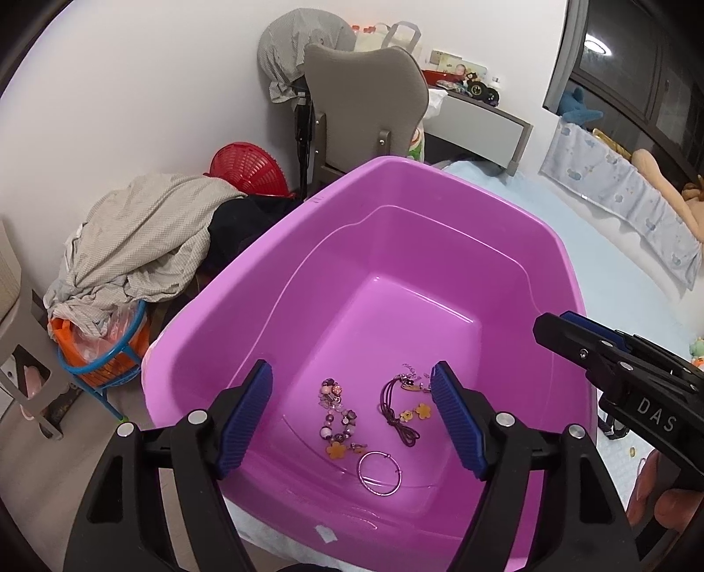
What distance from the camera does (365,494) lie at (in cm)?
21.8

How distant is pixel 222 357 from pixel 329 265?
0.147 m

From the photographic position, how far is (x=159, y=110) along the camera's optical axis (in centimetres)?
58.8

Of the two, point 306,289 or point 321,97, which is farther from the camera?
point 321,97

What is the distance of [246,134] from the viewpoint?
3.161 ft

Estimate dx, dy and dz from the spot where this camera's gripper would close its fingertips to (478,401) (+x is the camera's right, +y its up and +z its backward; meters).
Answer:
(0.045, -0.003, 0.048)

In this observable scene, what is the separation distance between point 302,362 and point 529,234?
31.4 cm

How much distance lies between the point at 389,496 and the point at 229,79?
1.274 meters

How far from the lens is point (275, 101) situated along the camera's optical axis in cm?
83.4

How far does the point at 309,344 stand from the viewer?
29.5 cm

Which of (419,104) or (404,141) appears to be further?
(404,141)

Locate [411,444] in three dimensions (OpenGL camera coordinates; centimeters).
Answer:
(6.4, -16.2, -25.7)

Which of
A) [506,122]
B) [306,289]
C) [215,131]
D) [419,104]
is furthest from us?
[215,131]

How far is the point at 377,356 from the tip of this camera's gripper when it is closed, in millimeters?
202

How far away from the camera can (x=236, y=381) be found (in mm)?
170

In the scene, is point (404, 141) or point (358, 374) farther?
point (404, 141)

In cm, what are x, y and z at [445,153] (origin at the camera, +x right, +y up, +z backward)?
(36.8, 55.6, -91.3)

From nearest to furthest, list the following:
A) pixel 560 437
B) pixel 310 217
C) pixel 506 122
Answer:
pixel 560 437, pixel 310 217, pixel 506 122

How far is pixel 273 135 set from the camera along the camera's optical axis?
108.3cm

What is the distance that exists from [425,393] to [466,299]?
156mm

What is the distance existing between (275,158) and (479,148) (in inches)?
37.02

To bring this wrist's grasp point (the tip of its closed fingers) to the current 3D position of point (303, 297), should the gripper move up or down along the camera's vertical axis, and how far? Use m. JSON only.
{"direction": "up", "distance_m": 0.032}

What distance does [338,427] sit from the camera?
26.0 cm

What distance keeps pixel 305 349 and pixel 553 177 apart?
136.1cm

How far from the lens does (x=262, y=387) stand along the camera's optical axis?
0.333ft

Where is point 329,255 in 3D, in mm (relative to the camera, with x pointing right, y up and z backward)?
(-22, 38, -256)

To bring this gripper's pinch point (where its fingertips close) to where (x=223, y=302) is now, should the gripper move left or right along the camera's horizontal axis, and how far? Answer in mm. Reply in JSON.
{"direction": "left", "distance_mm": 69}
